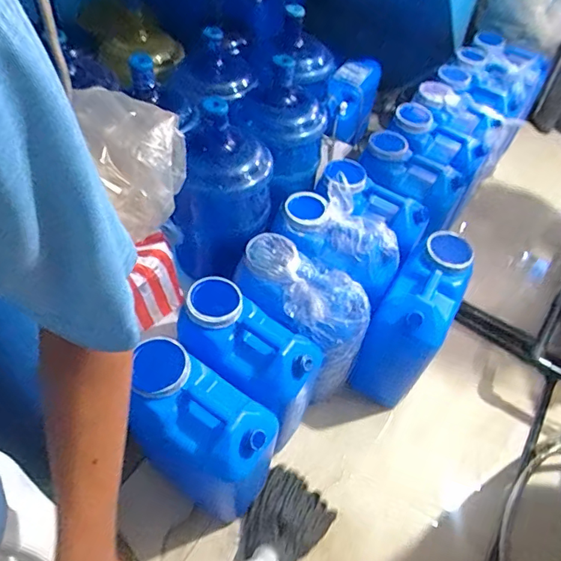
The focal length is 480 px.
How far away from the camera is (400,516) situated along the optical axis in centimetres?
128.3

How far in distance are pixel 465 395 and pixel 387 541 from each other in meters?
0.508

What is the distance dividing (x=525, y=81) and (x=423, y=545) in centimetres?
177.6

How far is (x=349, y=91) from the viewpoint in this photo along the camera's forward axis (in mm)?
1855

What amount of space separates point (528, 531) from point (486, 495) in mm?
179

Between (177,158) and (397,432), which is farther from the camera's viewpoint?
(397,432)

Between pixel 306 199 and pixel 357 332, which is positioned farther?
pixel 306 199

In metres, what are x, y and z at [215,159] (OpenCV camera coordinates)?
(-0.147, -0.276, 1.102)

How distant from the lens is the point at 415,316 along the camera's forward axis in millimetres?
1146

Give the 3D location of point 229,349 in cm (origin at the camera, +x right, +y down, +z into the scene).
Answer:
(-11.3, 15.5, 107.6)

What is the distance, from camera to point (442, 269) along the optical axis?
124.7 centimetres

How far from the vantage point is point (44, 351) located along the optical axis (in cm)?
36.7

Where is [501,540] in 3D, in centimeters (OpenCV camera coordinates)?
(59.0, 69.4, 128.6)

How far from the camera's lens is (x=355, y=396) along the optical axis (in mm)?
1462

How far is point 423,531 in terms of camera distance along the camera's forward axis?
127.9cm

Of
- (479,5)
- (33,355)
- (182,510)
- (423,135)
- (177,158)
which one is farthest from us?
(479,5)

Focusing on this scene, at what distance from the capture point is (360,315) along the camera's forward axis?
110.4 cm

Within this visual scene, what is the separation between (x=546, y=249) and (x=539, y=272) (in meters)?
0.117

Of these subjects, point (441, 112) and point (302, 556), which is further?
point (441, 112)

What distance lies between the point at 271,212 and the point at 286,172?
0.511ft

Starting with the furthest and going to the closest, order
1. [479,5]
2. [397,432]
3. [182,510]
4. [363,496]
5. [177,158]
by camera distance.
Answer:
[479,5], [397,432], [363,496], [182,510], [177,158]

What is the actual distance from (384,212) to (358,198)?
0.086 m

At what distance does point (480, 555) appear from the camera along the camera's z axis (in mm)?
1264
